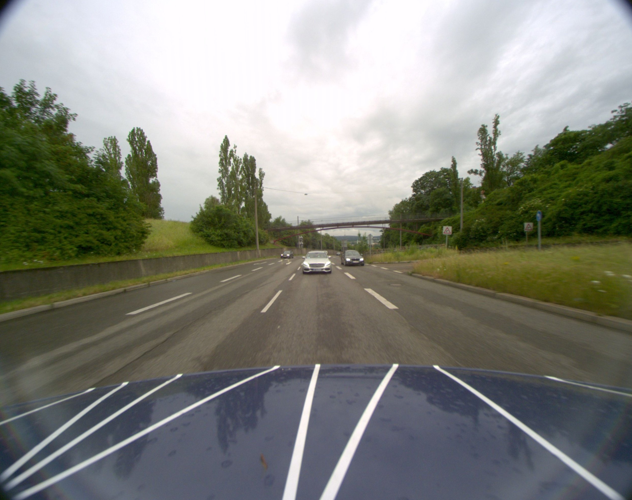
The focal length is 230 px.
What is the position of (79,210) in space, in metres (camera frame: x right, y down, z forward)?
(-11.92, -1.99, 11.72)

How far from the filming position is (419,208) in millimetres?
65603

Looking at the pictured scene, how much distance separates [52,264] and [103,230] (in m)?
3.61

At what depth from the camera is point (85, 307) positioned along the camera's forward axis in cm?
780

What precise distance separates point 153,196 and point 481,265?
199 feet

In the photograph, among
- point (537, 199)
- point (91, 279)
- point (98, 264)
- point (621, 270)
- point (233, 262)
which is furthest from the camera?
point (537, 199)

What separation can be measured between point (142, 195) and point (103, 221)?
1760 inches

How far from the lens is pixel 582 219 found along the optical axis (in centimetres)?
2015

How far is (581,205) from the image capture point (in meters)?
20.9

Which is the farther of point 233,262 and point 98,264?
point 233,262

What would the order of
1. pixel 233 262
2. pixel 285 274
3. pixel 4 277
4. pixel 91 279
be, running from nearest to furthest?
pixel 4 277, pixel 91 279, pixel 285 274, pixel 233 262

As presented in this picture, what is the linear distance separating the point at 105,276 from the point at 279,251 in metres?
37.8

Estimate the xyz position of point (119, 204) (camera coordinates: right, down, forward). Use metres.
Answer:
(-12.00, -2.78, 14.17)

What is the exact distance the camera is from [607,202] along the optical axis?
737 inches

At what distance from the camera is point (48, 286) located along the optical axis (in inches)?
323

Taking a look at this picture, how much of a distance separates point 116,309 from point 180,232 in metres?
20.8

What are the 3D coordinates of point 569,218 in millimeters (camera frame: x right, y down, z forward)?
(23963, -2985, 21487)

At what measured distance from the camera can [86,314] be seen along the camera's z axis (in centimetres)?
681

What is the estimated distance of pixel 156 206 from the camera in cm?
5054

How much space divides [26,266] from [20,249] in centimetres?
91

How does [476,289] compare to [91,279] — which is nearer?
[476,289]

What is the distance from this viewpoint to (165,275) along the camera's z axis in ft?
46.4

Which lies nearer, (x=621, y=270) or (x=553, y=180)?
(x=621, y=270)
